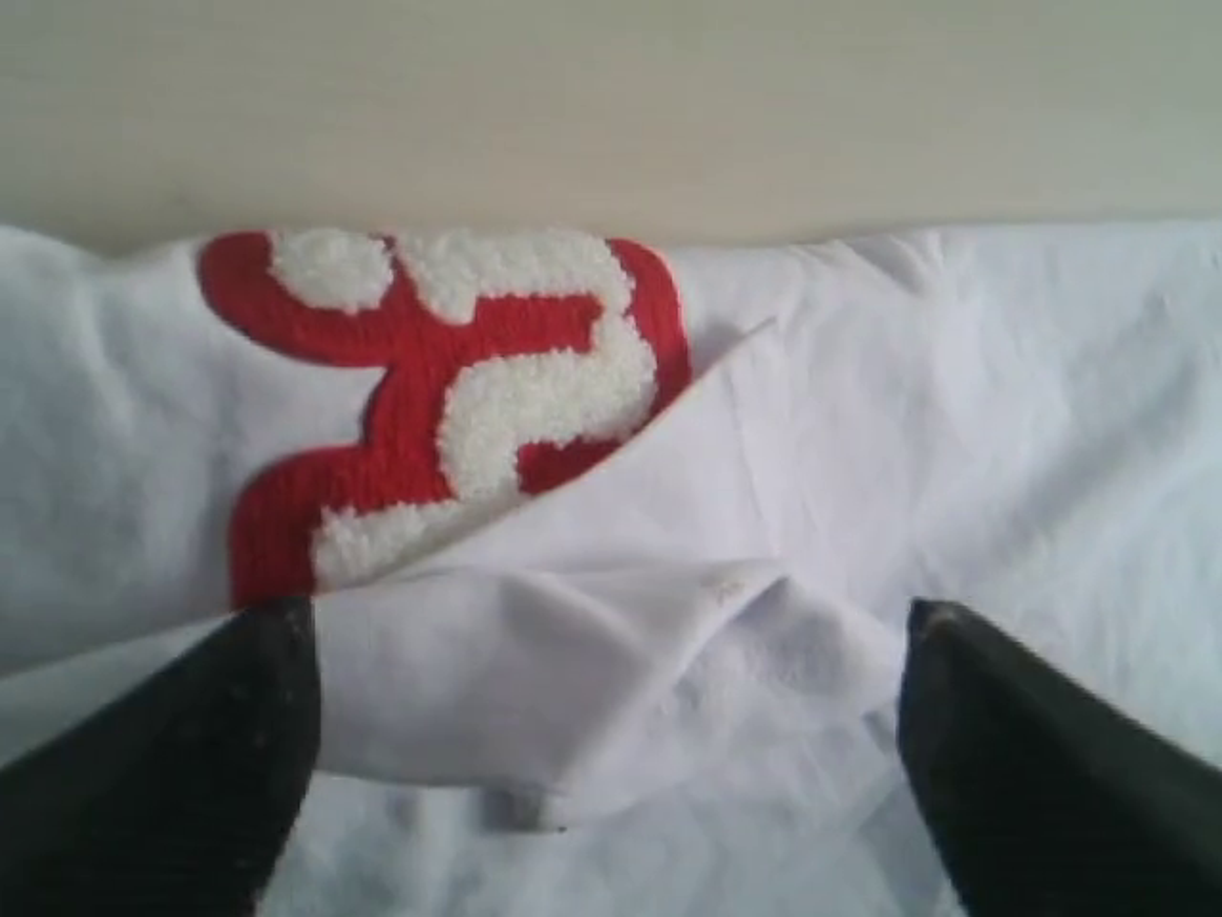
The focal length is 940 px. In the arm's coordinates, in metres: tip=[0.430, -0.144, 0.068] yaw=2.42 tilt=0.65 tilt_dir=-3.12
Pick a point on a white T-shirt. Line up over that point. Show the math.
White T-shirt: pixel (631, 667)
Spot straight below the gripper: (495, 622)
Offset right in the image ≈ 0.024 m
Offset up in the image ≈ -0.009 m
Image right, in the arm's axes = (cos(yaw), sin(yaw)) = (cos(2.42), sin(2.42)) = (-0.751, 0.661)
Image up, in the arm's axes = (-sin(yaw), cos(yaw)) = (-0.661, -0.751)
Move = offset right × image right + offset up × image up = 0.024 × (-0.751, 0.661) + (-0.009) × (-0.661, -0.751) = (-0.012, 0.023) m
Goal = tip + move = (0.430, -0.144) + (-0.012, 0.023) = (0.418, -0.121) m
Length of the move = √((-0.012)² + 0.023²) = 0.026 m
Already lined up (within 0.02 m)? 0.026 ≥ 0.02, so no
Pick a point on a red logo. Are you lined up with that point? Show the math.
Red logo: pixel (449, 390)
Spot straight below the gripper: (495, 622)
Offset right in the image ≈ -0.007 m
Offset up in the image ≈ 0.038 m
Image right, in the arm's axes = (cos(yaw), sin(yaw)) = (cos(2.42), sin(2.42)) = (-0.751, 0.661)
Image up, in the arm's axes = (-sin(yaw), cos(yaw)) = (-0.661, -0.751)
Move = offset right × image right + offset up × image up = -0.007 × (-0.751, 0.661) + 0.038 × (-0.661, -0.751) = (-0.020, -0.033) m
Goal = tip + move = (0.430, -0.144) + (-0.020, -0.033) = (0.410, -0.177) m
Length of the move = √((-0.020)² + (-0.033)²) = 0.039 m
Lined up (within 0.02 m)? 0.039 ≥ 0.02, so no
